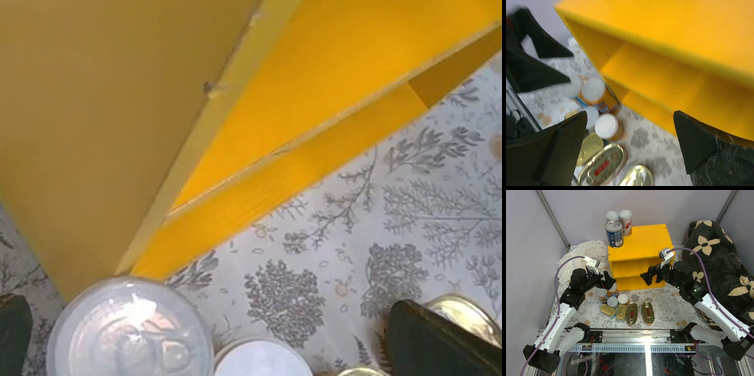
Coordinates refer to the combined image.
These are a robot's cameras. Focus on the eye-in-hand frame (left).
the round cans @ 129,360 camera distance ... 23.8 centimetres
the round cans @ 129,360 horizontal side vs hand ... Left
